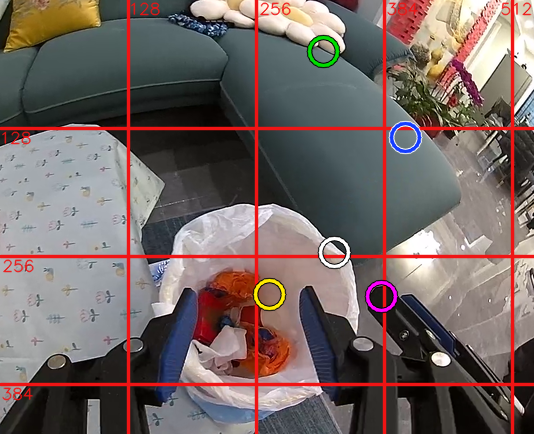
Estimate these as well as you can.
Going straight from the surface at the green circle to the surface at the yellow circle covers 1.09 m.
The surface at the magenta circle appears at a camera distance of 0.15 m.
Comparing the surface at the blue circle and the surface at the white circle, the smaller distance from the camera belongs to the surface at the white circle.
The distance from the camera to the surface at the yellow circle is 0.49 m.
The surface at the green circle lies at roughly 1.05 m from the camera.
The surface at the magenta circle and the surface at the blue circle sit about 0.83 m from each other.
